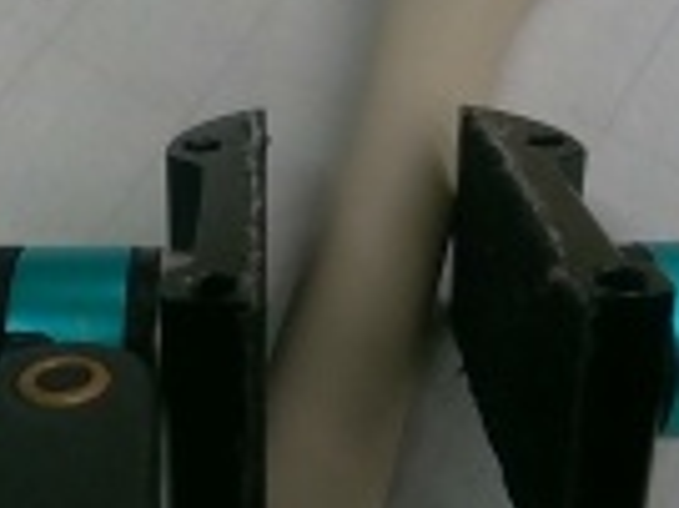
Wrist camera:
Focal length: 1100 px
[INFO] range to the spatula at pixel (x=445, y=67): 101 millimeters.
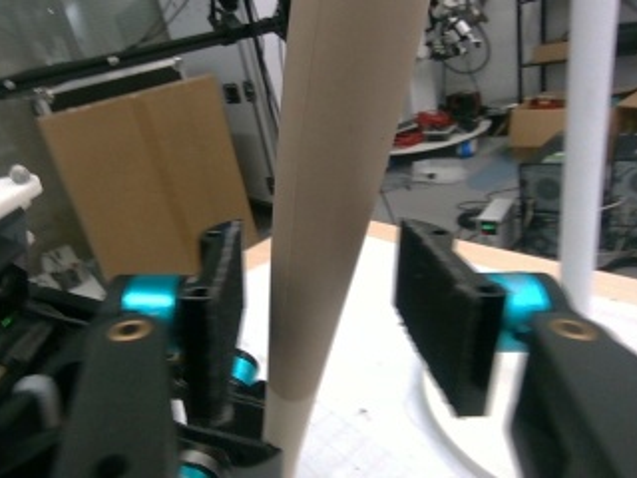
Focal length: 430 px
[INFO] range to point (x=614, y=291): 454 millimeters.
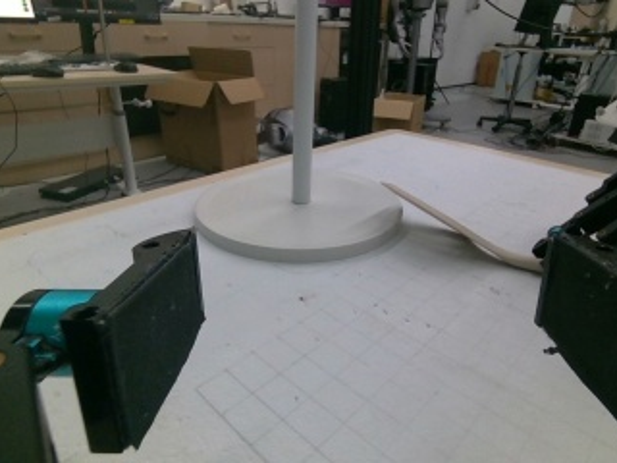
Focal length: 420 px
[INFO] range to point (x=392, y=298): 303 millimeters.
